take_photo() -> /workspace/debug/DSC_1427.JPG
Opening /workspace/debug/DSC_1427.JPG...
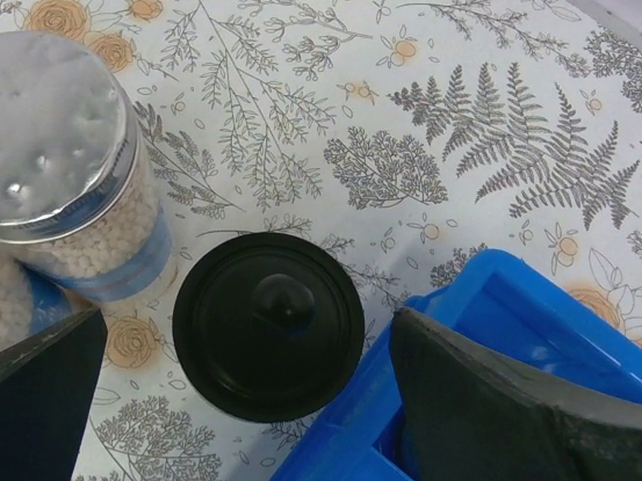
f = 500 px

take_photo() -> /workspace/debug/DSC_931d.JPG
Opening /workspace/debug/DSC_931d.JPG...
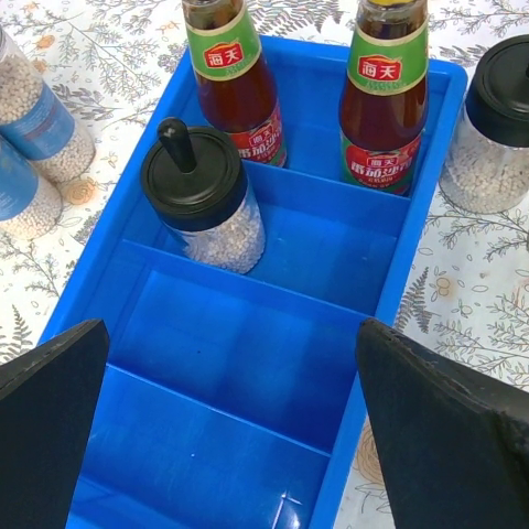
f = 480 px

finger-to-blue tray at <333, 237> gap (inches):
9.3
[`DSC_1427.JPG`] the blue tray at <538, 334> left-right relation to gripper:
right
